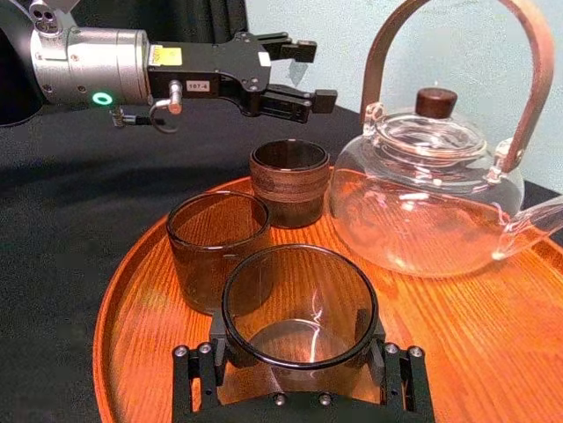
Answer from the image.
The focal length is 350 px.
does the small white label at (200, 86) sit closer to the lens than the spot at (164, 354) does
No.
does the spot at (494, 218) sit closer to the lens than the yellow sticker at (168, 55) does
Yes.
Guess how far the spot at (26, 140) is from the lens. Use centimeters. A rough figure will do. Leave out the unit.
52
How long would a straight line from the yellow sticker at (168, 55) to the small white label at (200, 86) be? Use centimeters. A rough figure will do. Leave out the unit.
3
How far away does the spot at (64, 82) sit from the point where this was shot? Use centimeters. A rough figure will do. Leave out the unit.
25
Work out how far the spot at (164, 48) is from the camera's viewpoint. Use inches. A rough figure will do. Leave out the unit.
11
